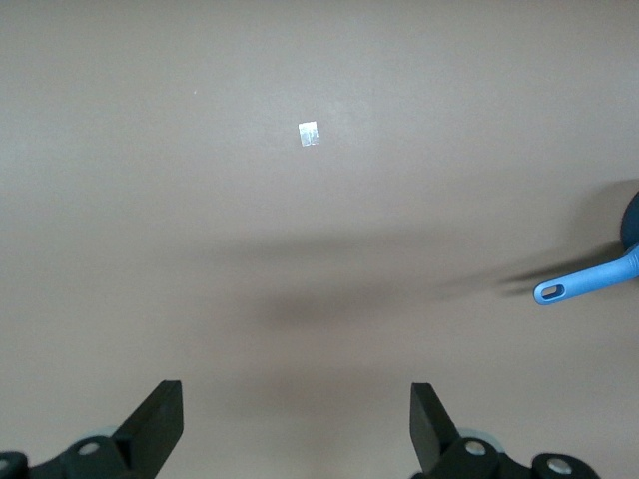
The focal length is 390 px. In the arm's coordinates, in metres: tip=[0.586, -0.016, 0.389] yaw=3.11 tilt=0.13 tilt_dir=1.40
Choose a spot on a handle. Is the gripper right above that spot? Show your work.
Handle: pixel (595, 278)
Where the gripper would land: (320, 226)
Error right in the picture ≈ 0.329 m
Error up in the picture ≈ -0.051 m
Picture right, in the arm's axes = (cos(yaw), sin(yaw)) = (cos(3.11), sin(3.11)) = (-1.000, 0.032)
Picture up, in the arm's axes = (-sin(yaw), cos(yaw)) = (-0.032, -1.000)
Move = error right * picture right + error up * picture up = 0.329 * (-1.000, 0.032) + (-0.051) * (-0.032, -1.000) = (-0.327, 0.062) m
New position = tip + move = (0.586, -0.016) + (-0.327, 0.062) = (0.259, 0.046) m
Length of the move = sqrt((-0.327)^2 + 0.062^2) = 0.333 m
Lined up (within 0.02 m)? 0.333 >= 0.02, so no
